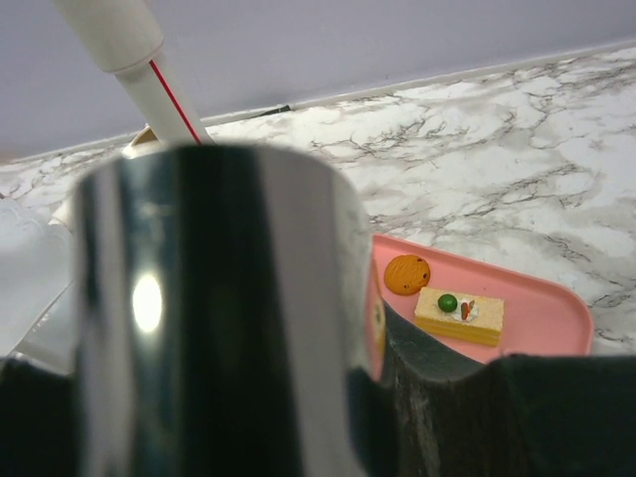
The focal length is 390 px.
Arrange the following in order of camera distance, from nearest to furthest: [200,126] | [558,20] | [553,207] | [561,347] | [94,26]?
[94,26] < [200,126] < [561,347] < [553,207] < [558,20]

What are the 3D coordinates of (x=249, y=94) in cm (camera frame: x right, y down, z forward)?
(-11.0, -22.7, 60.2)

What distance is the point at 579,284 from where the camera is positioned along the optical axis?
32.7 cm

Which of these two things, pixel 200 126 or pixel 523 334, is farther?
pixel 523 334

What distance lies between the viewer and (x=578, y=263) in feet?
1.107

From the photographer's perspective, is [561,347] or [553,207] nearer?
[561,347]

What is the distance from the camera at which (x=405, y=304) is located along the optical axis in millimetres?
353

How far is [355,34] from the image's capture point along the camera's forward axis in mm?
517

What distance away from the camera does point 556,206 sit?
14.80 inches

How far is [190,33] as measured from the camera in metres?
0.525

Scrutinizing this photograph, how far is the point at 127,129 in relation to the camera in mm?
667

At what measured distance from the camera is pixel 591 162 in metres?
0.395

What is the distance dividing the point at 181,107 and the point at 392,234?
26.1 cm

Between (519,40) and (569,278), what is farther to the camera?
(519,40)

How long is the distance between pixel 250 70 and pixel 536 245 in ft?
1.464

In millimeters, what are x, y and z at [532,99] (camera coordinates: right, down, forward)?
(257, -173, 470)

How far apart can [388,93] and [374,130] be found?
79 mm

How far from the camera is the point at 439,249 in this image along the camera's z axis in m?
0.367

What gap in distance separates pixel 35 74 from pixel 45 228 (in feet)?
0.795

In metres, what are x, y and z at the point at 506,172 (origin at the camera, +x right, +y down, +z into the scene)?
(0.198, -0.074, 0.415)

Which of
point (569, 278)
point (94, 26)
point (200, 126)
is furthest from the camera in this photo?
point (569, 278)

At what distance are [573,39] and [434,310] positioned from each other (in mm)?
447

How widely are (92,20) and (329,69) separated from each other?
1.459 feet
